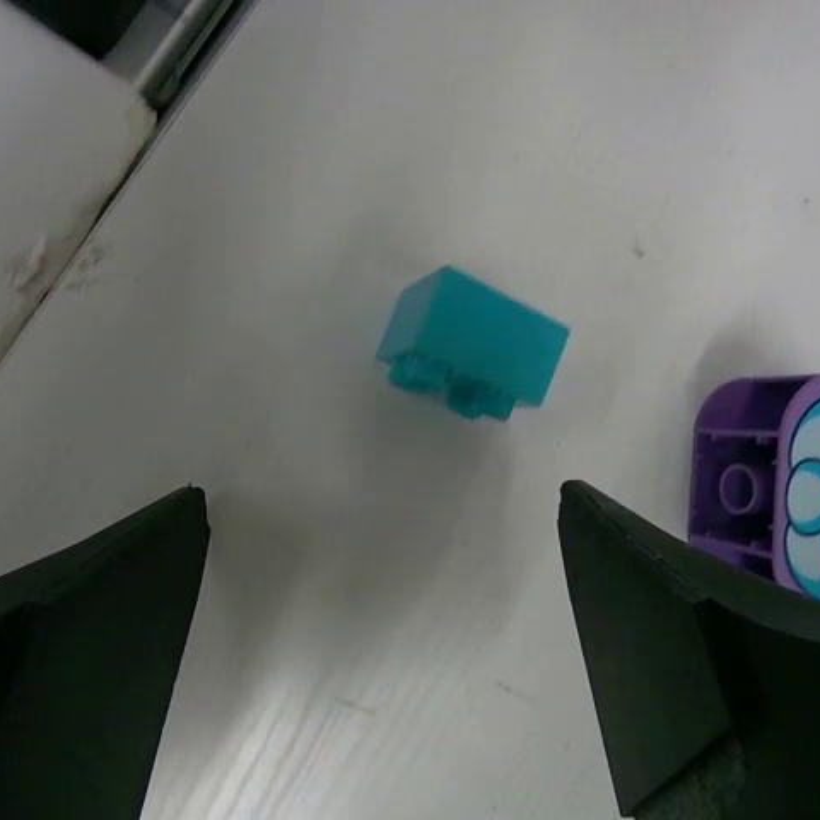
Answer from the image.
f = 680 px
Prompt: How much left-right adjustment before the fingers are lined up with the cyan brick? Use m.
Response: Right by 0.019 metres.

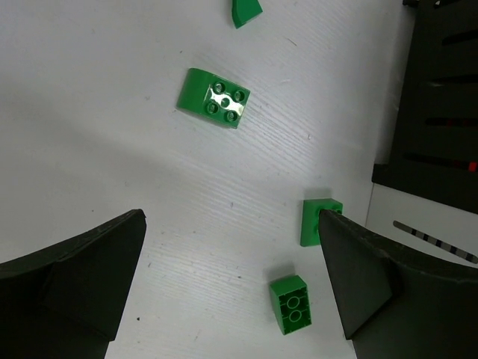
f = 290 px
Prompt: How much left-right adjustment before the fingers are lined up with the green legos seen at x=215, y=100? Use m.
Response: Left by 0.013 metres.

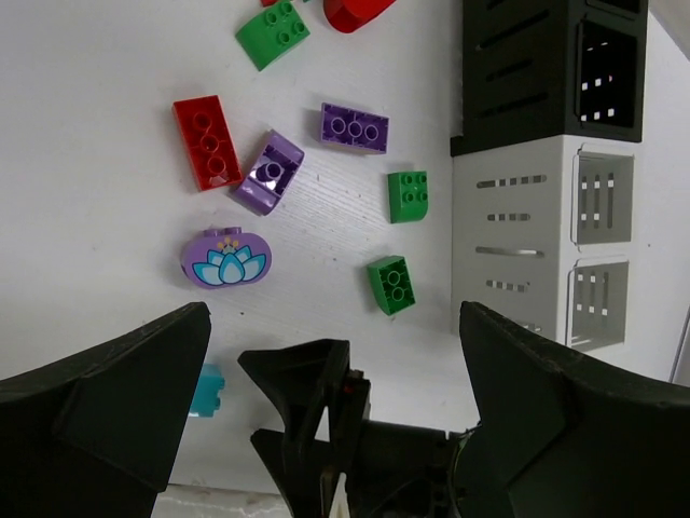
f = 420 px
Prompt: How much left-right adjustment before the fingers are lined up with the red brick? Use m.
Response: Left by 0.097 metres.

